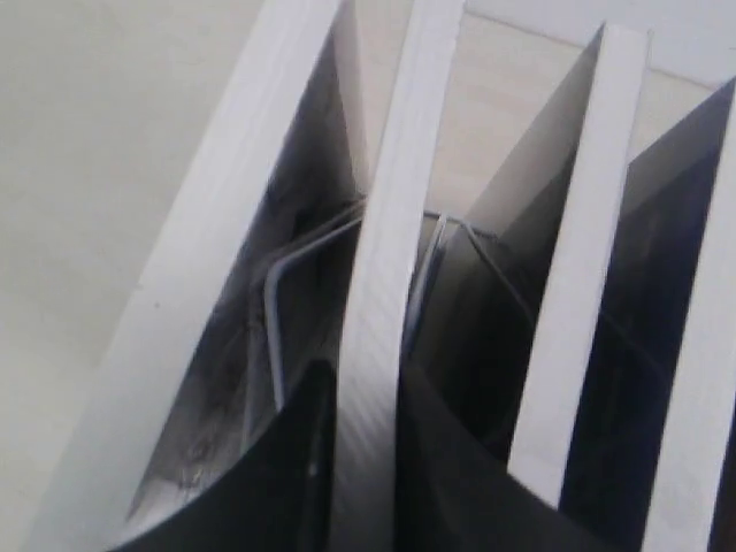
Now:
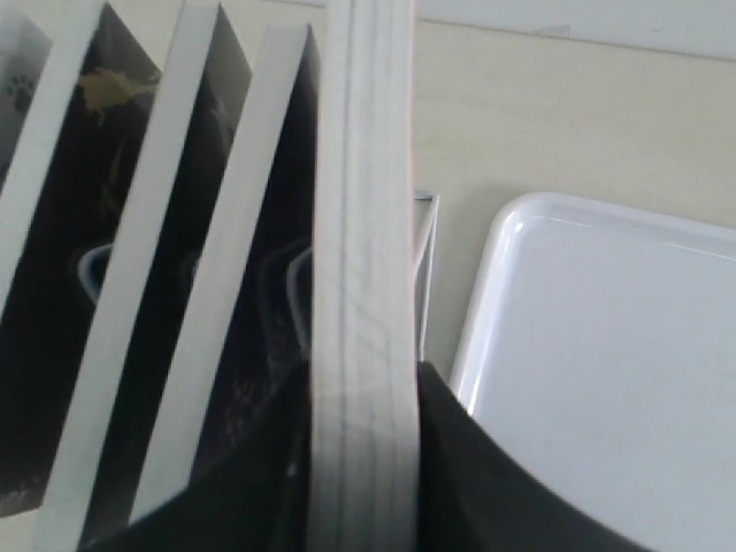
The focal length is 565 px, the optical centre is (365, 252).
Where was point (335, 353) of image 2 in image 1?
moved
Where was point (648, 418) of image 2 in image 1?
out of view
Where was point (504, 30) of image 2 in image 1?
[670, 76]
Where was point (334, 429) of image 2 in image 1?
moved
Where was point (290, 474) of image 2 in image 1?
on the gripper
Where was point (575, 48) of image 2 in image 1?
out of view
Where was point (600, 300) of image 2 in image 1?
out of view
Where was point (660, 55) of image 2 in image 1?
out of view
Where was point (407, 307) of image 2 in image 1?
moved
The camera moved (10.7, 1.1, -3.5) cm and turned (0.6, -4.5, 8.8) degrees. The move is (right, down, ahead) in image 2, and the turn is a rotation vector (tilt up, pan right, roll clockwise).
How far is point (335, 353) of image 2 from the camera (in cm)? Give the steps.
Same point in image 1: it moved, so can't triangulate
Estimated depth: about 8.4 cm
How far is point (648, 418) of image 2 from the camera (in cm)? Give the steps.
Same point in image 1: out of view, so can't triangulate
Estimated depth: about 29.8 cm
